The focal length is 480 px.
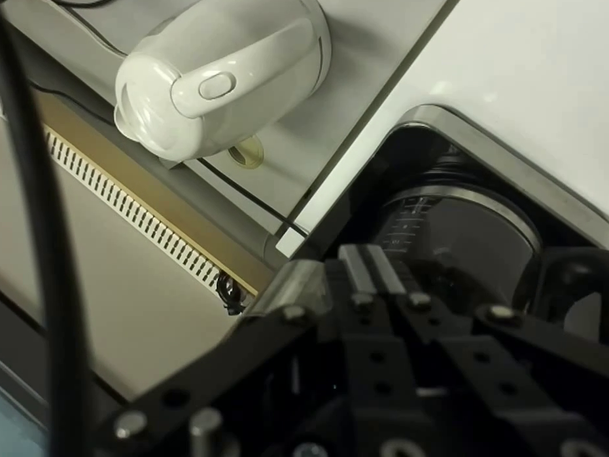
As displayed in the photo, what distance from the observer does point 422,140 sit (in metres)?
0.382

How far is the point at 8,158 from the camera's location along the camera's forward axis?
2.269ft

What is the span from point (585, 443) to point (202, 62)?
1.311 ft

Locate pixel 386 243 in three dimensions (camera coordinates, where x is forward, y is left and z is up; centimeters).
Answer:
(33.0, -5.6, -1.0)

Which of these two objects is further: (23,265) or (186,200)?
(186,200)

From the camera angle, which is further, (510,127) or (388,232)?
(510,127)

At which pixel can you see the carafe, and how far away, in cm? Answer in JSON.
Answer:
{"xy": [464, 230], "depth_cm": 33.4}

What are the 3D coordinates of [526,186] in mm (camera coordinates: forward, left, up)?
(374, -167, 32)

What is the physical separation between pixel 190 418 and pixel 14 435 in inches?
23.46

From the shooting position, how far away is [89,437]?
0.078 m

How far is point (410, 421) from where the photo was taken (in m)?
0.079

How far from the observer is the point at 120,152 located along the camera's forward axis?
0.704m

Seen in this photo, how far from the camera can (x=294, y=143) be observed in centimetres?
67.5

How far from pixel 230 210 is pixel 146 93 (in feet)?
1.141

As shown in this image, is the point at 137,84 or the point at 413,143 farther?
the point at 137,84

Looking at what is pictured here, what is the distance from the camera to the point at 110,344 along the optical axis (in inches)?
23.38

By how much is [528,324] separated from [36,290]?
2.059 feet

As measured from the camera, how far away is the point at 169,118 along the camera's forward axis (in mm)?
426
